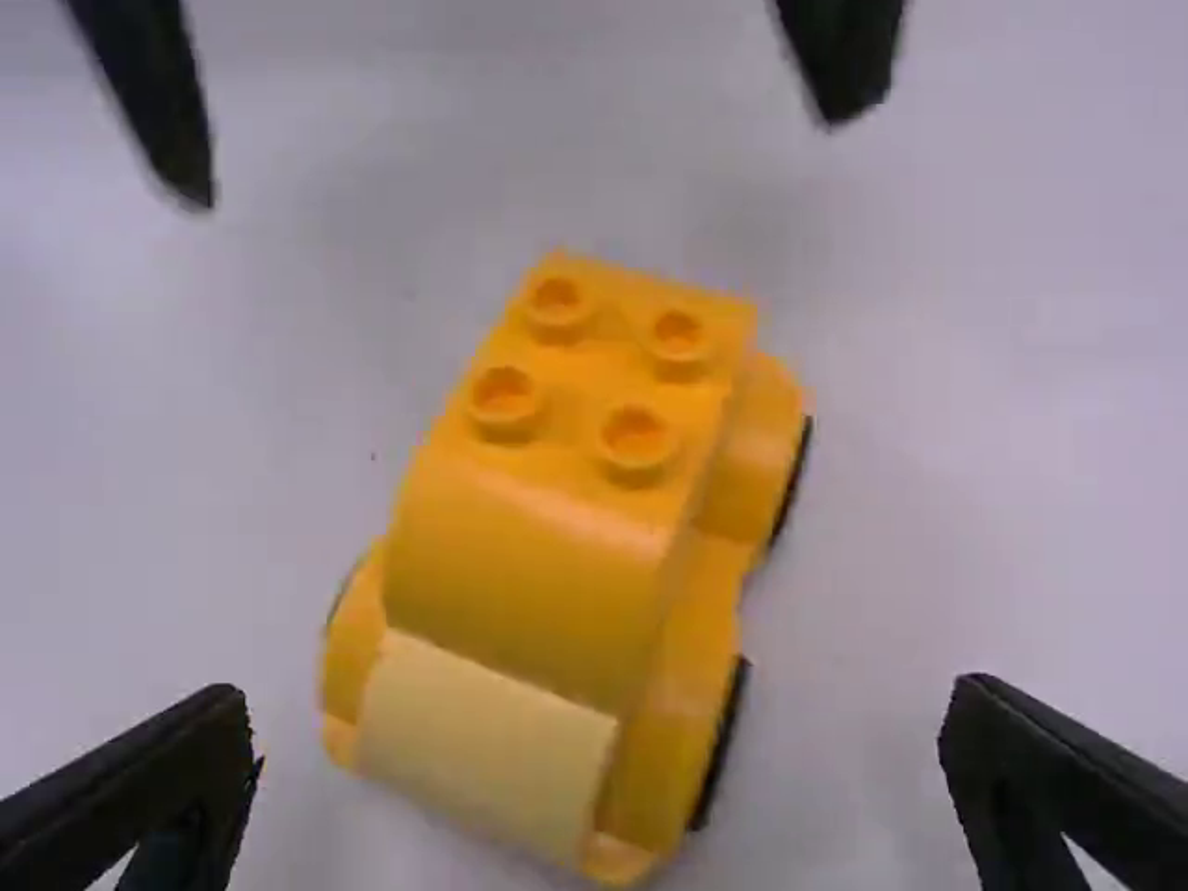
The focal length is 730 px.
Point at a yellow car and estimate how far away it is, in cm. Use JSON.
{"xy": [557, 557], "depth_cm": 8.3}
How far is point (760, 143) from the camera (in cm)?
21.5
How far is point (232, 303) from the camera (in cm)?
17.9
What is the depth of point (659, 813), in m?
0.096
